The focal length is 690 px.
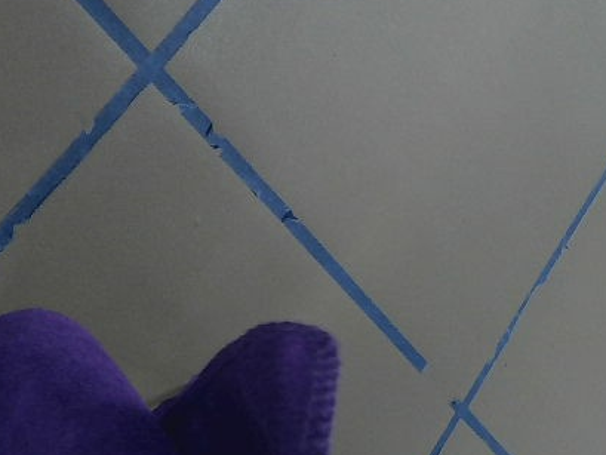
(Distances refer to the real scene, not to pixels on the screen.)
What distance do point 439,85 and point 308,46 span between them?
12.2cm

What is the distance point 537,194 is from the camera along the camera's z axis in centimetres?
58.9

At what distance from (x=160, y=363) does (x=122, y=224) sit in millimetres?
87

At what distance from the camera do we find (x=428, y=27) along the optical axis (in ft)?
1.531

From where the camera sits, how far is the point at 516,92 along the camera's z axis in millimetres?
542

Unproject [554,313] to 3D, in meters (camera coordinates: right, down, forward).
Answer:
(0.231, 0.078, 0.649)

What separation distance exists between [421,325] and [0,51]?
14.00 inches

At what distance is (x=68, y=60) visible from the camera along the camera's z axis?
31.9cm

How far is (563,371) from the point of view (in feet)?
2.235

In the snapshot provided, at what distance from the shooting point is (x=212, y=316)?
0.406 m

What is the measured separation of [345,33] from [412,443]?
0.324 m

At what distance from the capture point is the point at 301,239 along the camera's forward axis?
1.430 feet

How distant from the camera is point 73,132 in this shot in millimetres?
329

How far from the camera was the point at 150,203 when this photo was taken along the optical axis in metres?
0.363

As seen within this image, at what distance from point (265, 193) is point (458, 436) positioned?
1.005 ft

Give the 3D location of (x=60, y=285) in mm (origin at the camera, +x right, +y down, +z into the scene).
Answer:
(-122, 29, 342)

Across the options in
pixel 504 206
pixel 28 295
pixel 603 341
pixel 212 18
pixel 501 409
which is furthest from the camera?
pixel 603 341

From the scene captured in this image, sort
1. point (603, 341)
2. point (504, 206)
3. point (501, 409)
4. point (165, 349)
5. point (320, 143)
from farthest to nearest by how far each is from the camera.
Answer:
point (603, 341), point (501, 409), point (504, 206), point (320, 143), point (165, 349)

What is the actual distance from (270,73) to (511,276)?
306 mm

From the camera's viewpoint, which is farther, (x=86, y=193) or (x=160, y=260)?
(x=160, y=260)

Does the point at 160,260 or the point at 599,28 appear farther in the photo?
the point at 599,28

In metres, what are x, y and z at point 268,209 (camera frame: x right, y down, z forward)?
(-0.021, -0.011, 0.415)

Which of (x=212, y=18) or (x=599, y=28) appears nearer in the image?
(x=212, y=18)
